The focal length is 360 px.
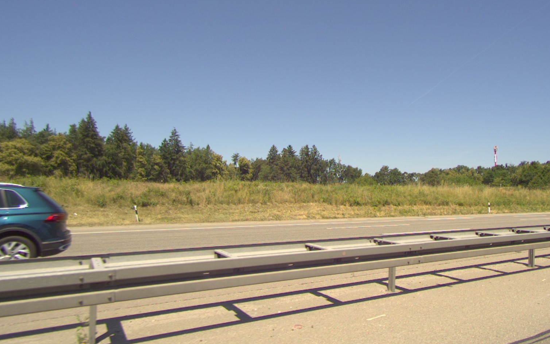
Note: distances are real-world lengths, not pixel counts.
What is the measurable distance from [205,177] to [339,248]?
24.6m

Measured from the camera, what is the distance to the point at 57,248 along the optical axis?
22.9 feet

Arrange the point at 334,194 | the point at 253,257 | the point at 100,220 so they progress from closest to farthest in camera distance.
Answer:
the point at 253,257
the point at 100,220
the point at 334,194

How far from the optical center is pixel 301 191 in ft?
98.1

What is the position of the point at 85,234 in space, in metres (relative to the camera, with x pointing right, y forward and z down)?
(-3.75, 7.27, 1.20)

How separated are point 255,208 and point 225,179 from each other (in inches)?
173

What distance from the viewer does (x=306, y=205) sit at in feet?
92.6

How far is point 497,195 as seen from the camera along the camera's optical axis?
44.7m

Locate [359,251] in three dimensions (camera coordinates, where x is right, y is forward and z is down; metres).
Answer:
(1.08, 4.52, 0.98)

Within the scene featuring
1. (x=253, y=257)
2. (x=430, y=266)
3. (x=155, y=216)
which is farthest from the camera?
(x=155, y=216)

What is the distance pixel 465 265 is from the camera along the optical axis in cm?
695

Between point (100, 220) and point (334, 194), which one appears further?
point (334, 194)

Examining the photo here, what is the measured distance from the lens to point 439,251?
534 cm

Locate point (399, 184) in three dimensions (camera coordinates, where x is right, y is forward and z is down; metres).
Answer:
(13.14, 37.52, 1.31)

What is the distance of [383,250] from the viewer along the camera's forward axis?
188 inches

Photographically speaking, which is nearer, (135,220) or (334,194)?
(135,220)

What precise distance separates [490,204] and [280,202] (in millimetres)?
28586

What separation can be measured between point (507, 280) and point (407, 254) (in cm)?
214

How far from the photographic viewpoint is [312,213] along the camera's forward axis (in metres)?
27.1

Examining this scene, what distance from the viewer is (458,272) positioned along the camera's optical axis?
6309mm

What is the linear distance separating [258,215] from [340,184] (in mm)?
11678

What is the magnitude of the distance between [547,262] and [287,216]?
62.7ft
